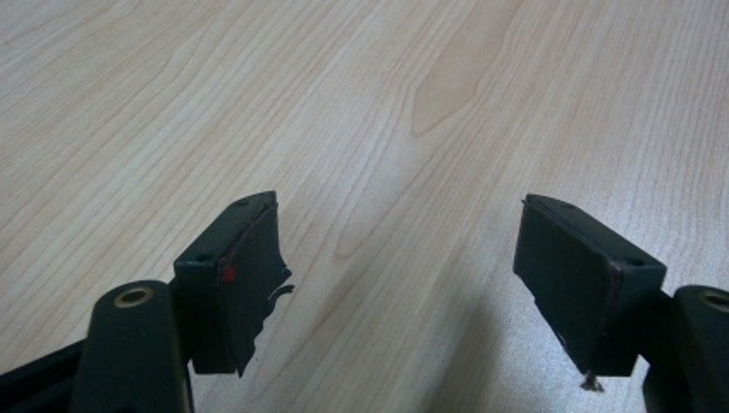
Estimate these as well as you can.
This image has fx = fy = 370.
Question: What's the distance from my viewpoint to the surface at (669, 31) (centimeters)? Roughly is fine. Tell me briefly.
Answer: The surface at (669, 31) is at a depth of 17 centimeters.

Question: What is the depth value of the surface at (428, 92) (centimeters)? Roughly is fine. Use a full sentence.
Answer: Relative to the camera, the surface at (428, 92) sits at a depth of 16 centimeters.

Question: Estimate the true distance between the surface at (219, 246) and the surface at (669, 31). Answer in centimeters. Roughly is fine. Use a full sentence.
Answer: A straight line from the surface at (219, 246) to the surface at (669, 31) would be 21 centimeters long.

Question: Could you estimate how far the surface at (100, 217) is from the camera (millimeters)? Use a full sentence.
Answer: Measured from the camera, the surface at (100, 217) is 143 millimeters away.

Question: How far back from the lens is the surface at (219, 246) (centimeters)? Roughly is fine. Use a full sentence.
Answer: Measured from the camera, the surface at (219, 246) is 7 centimeters away.

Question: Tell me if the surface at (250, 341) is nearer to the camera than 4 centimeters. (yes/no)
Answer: No.

